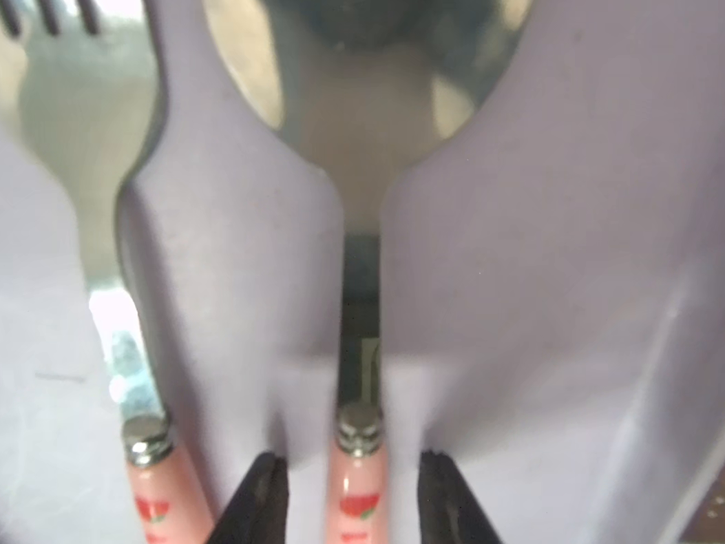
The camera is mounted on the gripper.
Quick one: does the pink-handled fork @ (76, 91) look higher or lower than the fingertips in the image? Higher
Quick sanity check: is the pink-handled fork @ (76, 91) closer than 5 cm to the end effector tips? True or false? False
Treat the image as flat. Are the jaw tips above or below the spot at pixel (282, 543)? Above
